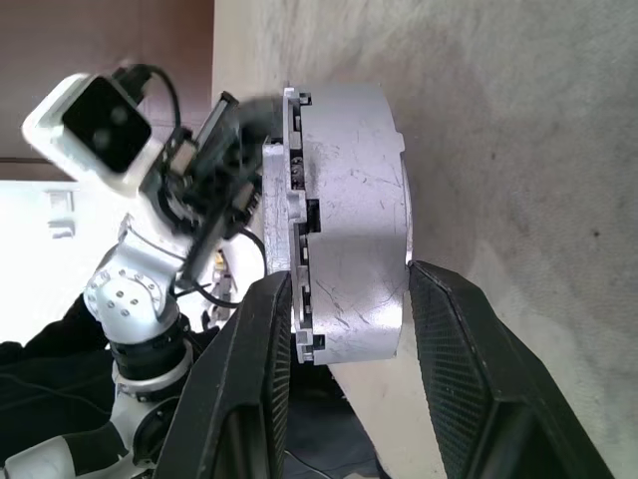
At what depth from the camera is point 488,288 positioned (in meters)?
0.135

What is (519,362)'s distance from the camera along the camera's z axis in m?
0.063

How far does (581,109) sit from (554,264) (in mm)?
42

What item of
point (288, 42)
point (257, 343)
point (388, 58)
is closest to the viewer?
point (257, 343)

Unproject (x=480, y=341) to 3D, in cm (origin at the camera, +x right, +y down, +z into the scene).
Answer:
(2.8, 1.8, 6.6)

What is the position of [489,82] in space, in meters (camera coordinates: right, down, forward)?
(0.058, -0.051, 0.127)

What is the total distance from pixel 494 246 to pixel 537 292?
2.1 cm

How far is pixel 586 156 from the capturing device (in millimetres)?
99

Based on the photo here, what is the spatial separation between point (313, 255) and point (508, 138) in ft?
0.245

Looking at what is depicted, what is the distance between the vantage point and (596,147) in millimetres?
96

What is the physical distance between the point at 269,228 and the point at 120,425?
0.303 metres

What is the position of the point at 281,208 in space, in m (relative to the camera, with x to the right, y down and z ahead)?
(-0.009, -0.008, 0.107)

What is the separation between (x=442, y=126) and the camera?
5.93 inches

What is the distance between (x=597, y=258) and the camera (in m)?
0.098

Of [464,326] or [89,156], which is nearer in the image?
[464,326]

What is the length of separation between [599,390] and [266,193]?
0.103 m

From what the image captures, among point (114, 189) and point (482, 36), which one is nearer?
point (482, 36)

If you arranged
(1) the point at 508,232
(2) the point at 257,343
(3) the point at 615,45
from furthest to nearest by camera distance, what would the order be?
1. (1) the point at 508,232
2. (3) the point at 615,45
3. (2) the point at 257,343

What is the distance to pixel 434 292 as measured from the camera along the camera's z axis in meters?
0.082

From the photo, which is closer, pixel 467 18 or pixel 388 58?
pixel 467 18

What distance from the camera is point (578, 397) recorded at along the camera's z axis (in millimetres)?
106

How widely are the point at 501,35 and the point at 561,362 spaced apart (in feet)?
0.329

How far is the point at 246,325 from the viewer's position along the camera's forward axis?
0.072 meters
